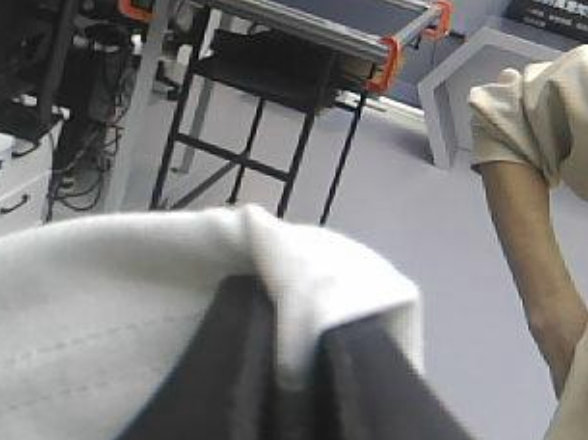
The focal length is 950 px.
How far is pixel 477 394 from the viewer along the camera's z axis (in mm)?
3087

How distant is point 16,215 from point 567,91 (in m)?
1.73

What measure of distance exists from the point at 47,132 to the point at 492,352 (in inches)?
71.00

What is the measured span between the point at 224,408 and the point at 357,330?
0.02m

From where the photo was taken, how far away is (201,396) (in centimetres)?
9.1

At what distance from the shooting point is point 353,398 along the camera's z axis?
91mm

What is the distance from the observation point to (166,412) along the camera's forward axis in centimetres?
8.8

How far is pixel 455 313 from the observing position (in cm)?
356.0

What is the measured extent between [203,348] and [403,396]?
0.070 feet

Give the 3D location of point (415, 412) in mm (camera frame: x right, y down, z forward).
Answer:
(11, 17, 89)

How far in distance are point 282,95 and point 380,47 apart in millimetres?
373

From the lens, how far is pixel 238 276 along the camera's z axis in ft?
0.39

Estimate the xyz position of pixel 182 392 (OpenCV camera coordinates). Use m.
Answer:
(-0.010, 0.016, 0.092)

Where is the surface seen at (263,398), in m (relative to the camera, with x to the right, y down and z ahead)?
(-0.003, 0.017, 0.094)

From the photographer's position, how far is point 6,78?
2147mm

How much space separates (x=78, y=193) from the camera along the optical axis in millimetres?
2960

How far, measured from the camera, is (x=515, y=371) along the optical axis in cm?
329.1
